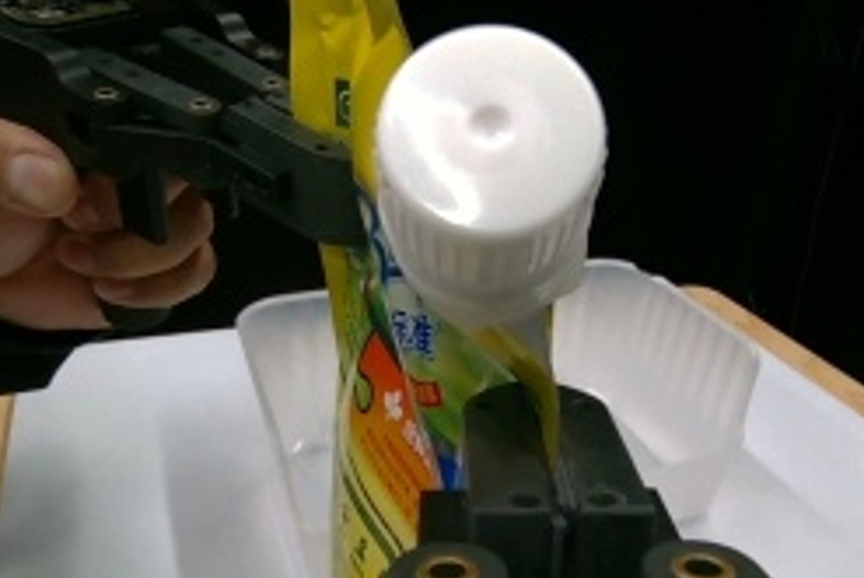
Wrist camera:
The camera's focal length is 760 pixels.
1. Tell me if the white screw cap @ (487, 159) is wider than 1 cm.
yes
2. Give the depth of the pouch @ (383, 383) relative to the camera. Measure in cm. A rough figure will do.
About 17 cm.
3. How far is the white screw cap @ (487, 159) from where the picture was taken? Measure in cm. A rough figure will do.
I'd estimate 9 cm.
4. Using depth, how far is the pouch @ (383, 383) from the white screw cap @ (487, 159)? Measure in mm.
They're about 95 mm apart.
